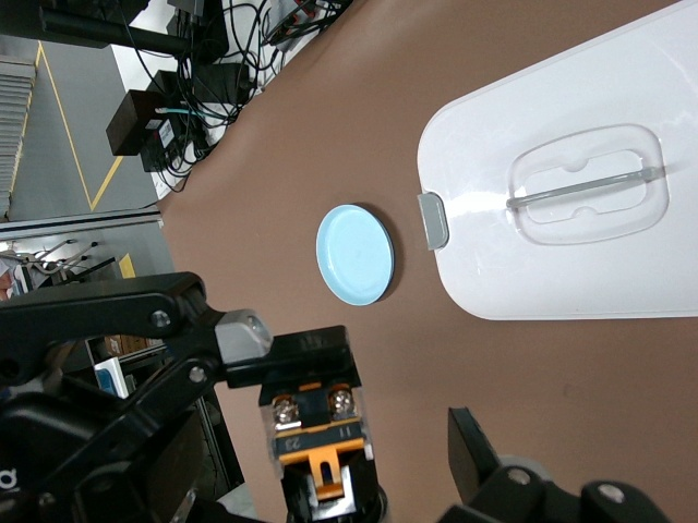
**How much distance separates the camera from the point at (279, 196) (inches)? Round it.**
approx. 35 inches

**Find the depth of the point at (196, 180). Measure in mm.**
approx. 1103 millimeters

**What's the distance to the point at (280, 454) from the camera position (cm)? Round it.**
approx. 15 centimeters

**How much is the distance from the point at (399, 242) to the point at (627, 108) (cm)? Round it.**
approx. 40 centimeters

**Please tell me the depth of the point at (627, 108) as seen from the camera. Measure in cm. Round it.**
approx. 33 centimeters

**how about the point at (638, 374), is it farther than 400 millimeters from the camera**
yes

